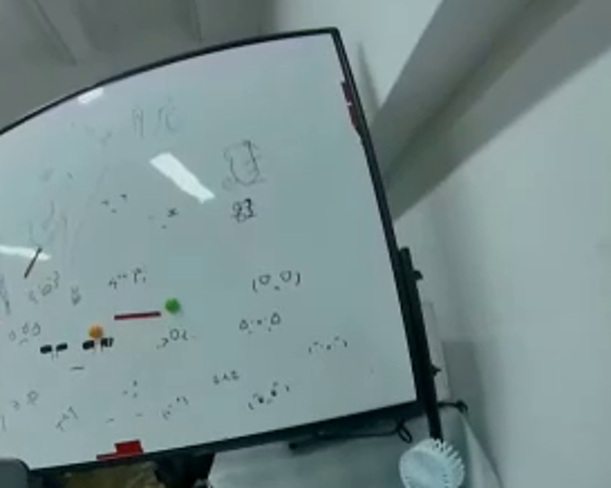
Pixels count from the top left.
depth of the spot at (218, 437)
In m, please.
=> 0.570 m
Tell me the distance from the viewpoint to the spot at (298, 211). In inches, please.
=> 26.8 in
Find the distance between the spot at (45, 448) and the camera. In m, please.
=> 0.552 m
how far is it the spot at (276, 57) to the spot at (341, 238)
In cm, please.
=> 44.7 cm
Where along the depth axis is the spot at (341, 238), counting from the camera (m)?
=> 0.668 m
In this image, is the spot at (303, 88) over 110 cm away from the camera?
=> no
